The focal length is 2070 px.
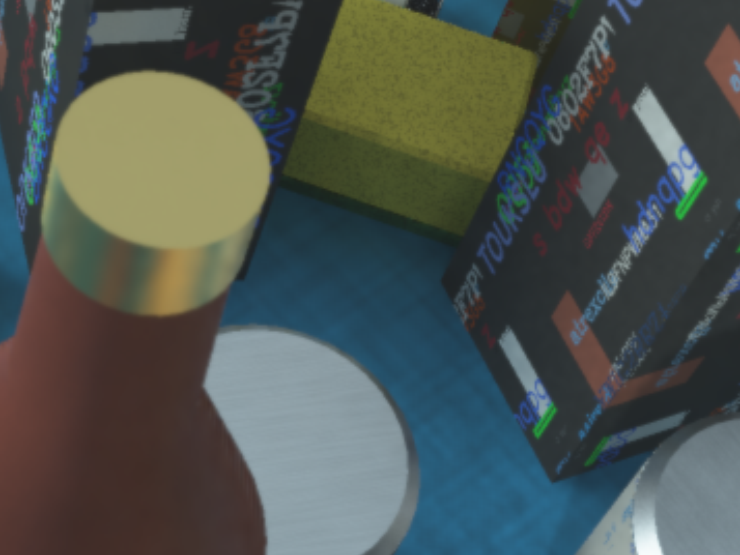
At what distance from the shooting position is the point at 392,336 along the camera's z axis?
0.644 meters

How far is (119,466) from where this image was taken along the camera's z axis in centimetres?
32.6

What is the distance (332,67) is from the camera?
0.646 metres

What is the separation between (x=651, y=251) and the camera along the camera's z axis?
549 millimetres

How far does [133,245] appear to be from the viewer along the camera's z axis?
0.276m

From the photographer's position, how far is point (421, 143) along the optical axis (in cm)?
63.7

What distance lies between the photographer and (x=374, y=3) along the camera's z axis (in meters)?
0.664

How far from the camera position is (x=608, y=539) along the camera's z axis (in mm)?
519
